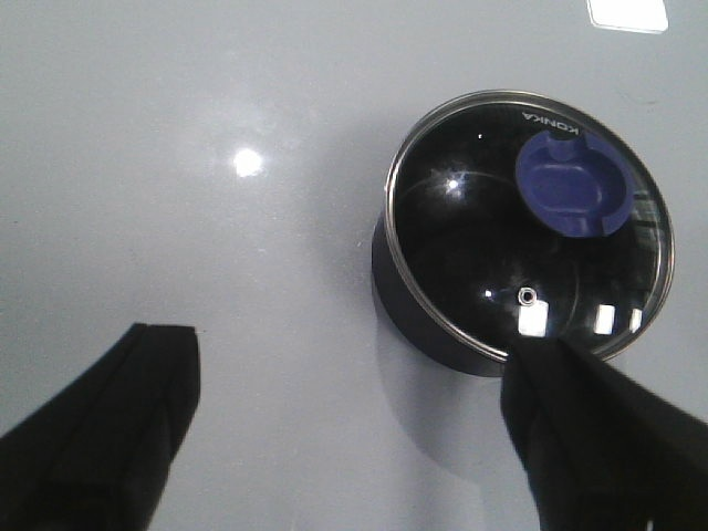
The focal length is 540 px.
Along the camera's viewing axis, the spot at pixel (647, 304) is 0.310 metres out.
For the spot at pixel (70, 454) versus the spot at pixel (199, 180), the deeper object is the spot at pixel (199, 180).
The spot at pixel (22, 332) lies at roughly 0.343 metres from the camera.
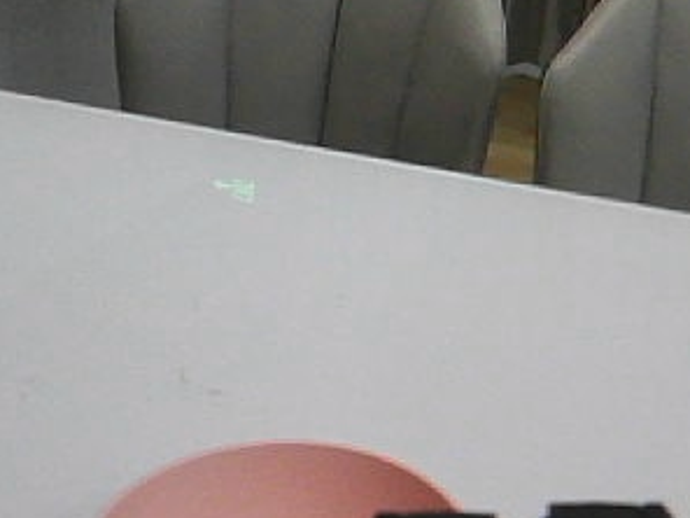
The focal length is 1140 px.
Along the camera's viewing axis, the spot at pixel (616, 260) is 0.788 metres out.
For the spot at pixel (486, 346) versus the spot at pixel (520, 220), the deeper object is the spot at pixel (520, 220).
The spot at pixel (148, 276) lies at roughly 0.728 metres from the camera.
